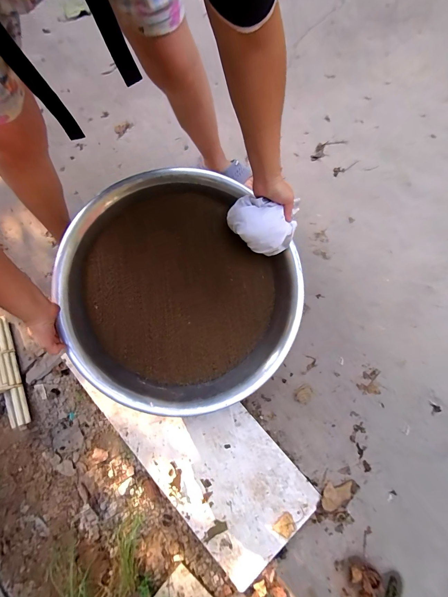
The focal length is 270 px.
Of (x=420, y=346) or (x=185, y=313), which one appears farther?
(x=420, y=346)

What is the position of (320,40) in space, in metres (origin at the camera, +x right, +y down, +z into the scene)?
(0.449, -1.199, 1.258)

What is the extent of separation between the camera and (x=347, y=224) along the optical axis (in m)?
0.979

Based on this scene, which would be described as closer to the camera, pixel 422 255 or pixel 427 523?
pixel 427 523

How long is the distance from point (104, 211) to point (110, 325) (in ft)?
0.909

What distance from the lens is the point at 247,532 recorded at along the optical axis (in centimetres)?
73.5

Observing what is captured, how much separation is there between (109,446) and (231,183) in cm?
84.7

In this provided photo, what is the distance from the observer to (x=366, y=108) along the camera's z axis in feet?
3.688

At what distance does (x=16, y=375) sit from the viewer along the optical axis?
0.857m

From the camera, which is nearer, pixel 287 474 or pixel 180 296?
pixel 180 296

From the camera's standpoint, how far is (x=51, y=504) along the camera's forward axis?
80.0 cm

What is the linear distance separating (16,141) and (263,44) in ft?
1.570

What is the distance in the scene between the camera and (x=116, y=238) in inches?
25.88

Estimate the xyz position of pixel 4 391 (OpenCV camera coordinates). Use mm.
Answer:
(-662, 280, 815)

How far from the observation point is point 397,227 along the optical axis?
990 millimetres

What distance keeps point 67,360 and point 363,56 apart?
175.5 cm

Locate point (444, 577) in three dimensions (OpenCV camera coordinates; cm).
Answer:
(59.2, 74.8, 72.6)

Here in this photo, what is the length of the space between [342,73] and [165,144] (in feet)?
2.779

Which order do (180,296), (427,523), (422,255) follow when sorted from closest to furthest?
1. (180,296)
2. (427,523)
3. (422,255)

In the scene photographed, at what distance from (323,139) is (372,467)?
1.177 metres

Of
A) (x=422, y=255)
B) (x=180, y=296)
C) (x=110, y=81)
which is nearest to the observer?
(x=180, y=296)

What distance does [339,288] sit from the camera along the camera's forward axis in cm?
92.6

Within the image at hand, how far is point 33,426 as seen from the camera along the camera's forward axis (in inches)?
34.01
